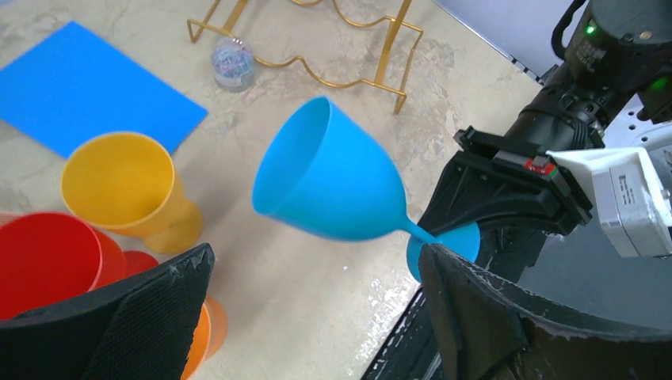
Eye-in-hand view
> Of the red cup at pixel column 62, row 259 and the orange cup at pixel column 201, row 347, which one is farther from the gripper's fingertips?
The red cup
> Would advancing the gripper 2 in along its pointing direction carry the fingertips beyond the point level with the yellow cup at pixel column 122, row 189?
No
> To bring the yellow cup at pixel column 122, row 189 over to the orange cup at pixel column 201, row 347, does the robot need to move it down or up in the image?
Down
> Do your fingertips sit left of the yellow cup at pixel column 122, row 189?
No
